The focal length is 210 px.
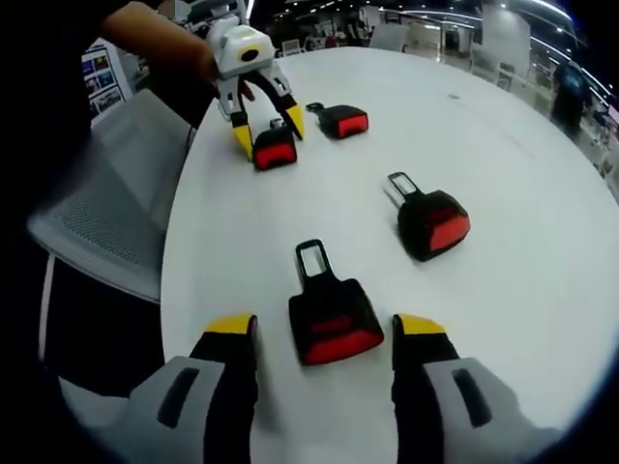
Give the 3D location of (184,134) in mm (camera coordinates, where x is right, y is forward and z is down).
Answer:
(-316, 381, -227)

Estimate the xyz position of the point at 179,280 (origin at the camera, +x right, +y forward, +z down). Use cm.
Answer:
(-13.3, 16.4, 5.1)

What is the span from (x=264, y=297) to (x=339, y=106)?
0.276 metres

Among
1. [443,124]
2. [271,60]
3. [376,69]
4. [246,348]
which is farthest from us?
[376,69]

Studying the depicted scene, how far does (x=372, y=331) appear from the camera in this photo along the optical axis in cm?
9.7

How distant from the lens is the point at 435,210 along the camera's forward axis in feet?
0.437

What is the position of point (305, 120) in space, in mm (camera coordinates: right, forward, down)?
(-17, 314, -185)

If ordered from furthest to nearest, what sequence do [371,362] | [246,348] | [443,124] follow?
[443,124] > [371,362] > [246,348]

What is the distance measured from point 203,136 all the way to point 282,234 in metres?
0.370

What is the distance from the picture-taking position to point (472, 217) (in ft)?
0.504

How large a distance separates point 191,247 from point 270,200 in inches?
3.92

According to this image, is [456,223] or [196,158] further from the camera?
[196,158]

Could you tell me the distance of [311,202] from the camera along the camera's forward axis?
0.194m

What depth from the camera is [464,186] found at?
177 mm

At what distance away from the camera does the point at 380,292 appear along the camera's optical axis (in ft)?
0.438

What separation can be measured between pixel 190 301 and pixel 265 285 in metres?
0.077

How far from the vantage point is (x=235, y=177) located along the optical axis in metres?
0.246

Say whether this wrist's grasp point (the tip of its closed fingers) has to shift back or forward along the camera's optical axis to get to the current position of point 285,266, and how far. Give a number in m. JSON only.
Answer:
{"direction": "forward", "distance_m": 0.033}

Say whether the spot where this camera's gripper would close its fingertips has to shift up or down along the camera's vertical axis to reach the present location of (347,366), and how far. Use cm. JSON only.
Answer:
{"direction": "down", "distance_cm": 2.5}

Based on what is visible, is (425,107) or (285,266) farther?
(425,107)

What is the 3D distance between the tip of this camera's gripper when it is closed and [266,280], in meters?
0.055

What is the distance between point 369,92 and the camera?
0.375 metres

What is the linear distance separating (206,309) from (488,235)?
10.19 inches

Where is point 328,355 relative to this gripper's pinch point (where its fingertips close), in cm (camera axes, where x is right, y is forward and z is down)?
(0.3, -3.0, 0.6)

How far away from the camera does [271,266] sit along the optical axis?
0.160 m

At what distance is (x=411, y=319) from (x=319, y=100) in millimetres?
430

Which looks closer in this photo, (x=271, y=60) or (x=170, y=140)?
(x=271, y=60)
